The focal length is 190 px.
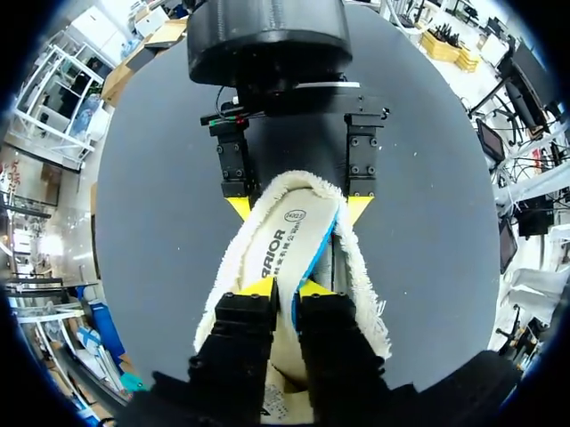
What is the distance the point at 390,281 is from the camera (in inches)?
6.06

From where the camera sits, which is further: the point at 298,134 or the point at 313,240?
the point at 298,134

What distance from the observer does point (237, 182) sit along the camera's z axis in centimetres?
13.9

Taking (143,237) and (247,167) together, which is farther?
(143,237)

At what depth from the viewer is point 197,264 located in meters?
0.183

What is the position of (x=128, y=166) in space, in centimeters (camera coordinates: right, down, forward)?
(-26.1, -6.9, 22.4)

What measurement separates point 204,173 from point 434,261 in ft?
0.889

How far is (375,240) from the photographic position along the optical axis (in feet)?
0.530

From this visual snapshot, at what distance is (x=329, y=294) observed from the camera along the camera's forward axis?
0.084 metres

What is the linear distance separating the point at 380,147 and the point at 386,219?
75 millimetres

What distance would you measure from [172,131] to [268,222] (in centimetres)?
21.1

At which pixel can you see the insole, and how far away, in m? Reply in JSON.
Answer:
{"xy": [283, 245], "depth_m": 0.111}

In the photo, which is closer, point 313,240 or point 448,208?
point 313,240

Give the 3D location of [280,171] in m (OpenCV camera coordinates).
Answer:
(-0.006, -0.037, 0.183)

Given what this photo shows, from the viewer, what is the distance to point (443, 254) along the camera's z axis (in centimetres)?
14.7

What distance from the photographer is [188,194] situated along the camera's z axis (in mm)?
195

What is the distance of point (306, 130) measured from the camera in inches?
7.28

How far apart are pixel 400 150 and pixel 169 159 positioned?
278 mm
